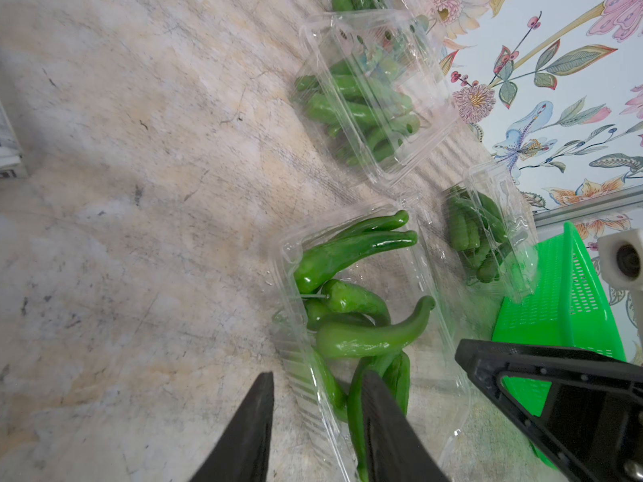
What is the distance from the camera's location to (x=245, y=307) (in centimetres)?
17.6

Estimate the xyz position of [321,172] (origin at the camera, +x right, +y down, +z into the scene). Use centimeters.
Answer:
(0.0, -6.1, 25.2)

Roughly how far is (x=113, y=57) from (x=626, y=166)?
0.92 metres

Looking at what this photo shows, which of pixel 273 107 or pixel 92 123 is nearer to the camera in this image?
pixel 92 123

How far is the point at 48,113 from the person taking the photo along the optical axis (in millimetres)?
134

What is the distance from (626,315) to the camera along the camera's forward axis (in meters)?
0.61

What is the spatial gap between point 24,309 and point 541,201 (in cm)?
97.0

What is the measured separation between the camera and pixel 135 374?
133mm

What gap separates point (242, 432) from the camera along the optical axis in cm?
6.8

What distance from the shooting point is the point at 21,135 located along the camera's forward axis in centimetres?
12.5

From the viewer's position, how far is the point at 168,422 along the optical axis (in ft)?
0.45

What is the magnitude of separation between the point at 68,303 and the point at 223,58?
187mm

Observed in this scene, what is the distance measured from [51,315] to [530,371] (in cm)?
23.2

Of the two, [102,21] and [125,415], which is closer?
[125,415]

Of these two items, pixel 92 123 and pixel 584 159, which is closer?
pixel 92 123

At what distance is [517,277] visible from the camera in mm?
365

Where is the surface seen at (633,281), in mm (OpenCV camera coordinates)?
(174, 21, 153)

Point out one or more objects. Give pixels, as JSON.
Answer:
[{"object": "containers", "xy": [286, 251]}]
